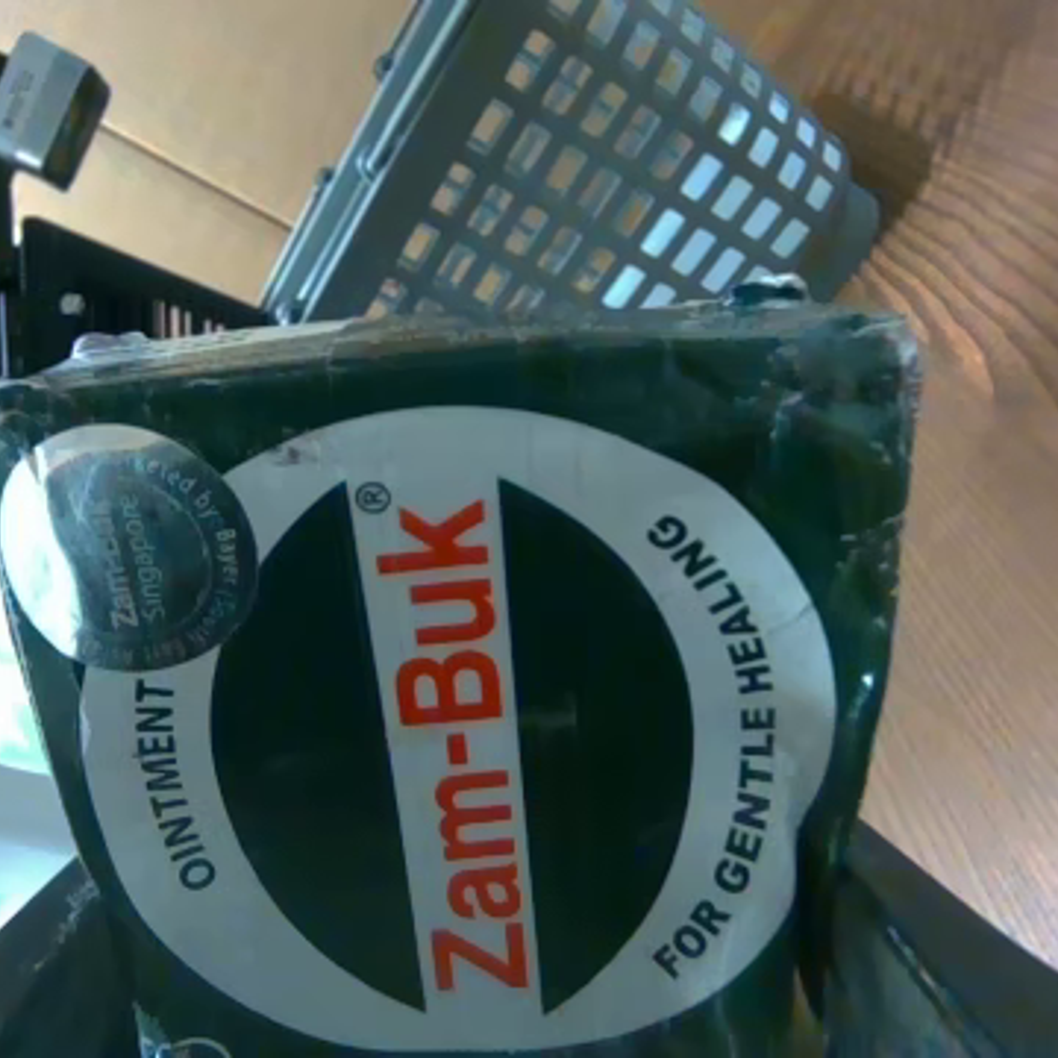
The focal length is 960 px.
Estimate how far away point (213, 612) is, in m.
0.07
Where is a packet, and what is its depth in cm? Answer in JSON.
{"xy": [451, 574], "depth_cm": 6.8}
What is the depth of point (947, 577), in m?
0.41
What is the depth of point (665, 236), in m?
0.53
